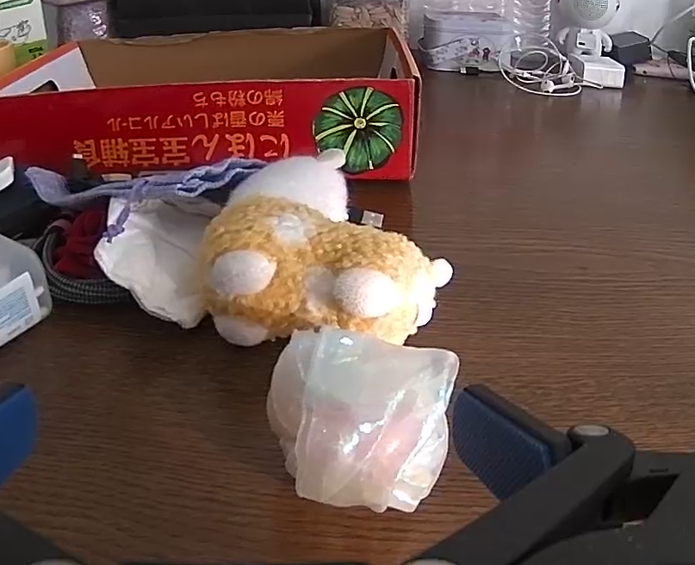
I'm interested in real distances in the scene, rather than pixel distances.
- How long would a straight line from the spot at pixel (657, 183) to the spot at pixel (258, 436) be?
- 38.0cm
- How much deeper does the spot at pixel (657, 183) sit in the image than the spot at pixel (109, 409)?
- 21.1cm
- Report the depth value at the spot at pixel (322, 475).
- 18.9cm
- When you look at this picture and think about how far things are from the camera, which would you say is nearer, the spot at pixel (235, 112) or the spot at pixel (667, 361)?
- The spot at pixel (667, 361)
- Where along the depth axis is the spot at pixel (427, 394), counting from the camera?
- 18.7cm
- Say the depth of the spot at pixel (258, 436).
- 24.3cm
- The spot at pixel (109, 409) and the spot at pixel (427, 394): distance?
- 13.8cm
